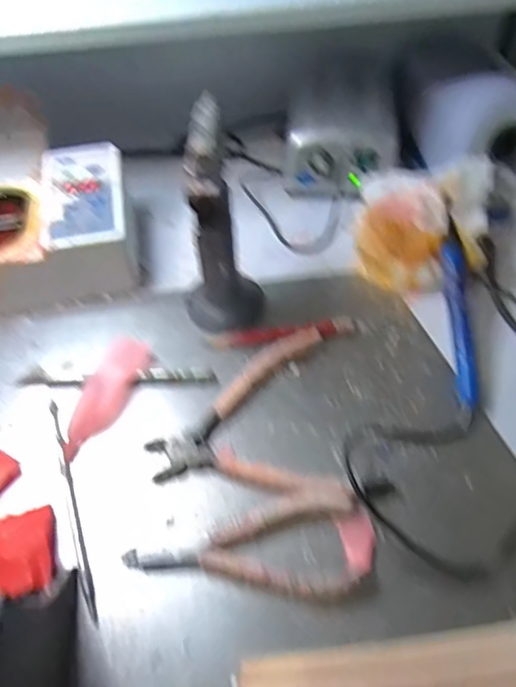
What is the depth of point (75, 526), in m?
0.324
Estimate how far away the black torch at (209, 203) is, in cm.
37.0
